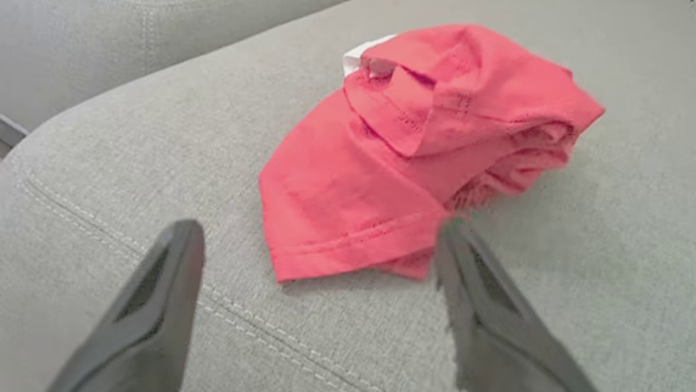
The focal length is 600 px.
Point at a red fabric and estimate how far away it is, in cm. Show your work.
Location: (461, 115)
Edges: (272, 262), (532, 54)
Size in pixels = √((532 - 272)² + (262 - 54)²) = 333 px
Physical size ≈ 17.9 cm
Distance = focal length · physical size / size in pixels = 600 · 17.9 / 333 = 32.3 cm
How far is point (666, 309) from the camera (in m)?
0.33
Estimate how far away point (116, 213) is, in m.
0.36
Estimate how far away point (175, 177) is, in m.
0.37
